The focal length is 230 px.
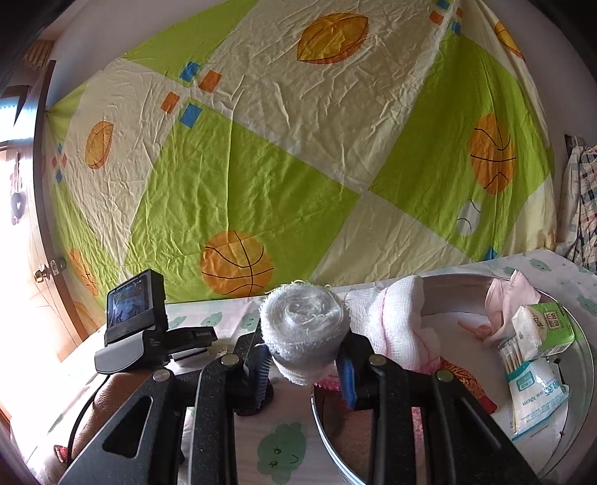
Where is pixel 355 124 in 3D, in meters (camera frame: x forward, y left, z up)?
(0.310, -0.085, 0.209)

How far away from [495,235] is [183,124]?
65.3 centimetres

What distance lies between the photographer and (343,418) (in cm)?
14.1

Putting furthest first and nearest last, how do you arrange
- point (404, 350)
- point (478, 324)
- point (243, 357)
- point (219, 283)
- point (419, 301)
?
point (219, 283) > point (478, 324) > point (419, 301) > point (404, 350) > point (243, 357)

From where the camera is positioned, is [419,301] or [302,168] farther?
[302,168]

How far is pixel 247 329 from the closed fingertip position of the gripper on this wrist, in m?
0.265

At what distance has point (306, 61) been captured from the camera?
0.902 ft

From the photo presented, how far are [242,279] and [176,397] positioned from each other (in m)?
0.378

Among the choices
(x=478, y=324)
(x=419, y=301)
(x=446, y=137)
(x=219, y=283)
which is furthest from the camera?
(x=219, y=283)

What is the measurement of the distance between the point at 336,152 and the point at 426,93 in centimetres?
20.4

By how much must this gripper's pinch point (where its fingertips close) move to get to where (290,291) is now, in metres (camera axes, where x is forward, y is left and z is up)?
(-0.036, 0.005, 0.022)

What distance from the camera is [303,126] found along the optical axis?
317 millimetres

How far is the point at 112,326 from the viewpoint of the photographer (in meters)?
0.181

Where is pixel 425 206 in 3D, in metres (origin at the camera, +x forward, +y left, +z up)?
(0.366, -0.226, 0.092)

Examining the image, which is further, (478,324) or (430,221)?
(430,221)

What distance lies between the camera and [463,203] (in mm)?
345

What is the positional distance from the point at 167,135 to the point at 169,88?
0.339 ft

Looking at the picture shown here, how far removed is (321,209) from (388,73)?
0.273 m

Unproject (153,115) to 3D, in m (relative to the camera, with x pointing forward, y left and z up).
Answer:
(0.318, 0.291, 0.280)

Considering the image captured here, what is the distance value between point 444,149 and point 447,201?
9.7cm

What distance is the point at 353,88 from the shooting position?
0.287 m

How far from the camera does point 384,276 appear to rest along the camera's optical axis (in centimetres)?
42.3

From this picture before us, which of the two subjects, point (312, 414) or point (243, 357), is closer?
point (243, 357)

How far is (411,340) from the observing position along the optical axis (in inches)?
6.08

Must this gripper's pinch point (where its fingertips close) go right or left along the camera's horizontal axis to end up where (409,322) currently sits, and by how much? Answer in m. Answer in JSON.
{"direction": "right", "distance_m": 0.083}

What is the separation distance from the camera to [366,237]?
39.6cm

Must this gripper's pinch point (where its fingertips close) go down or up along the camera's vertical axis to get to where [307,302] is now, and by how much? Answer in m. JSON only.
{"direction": "up", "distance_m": 0.019}
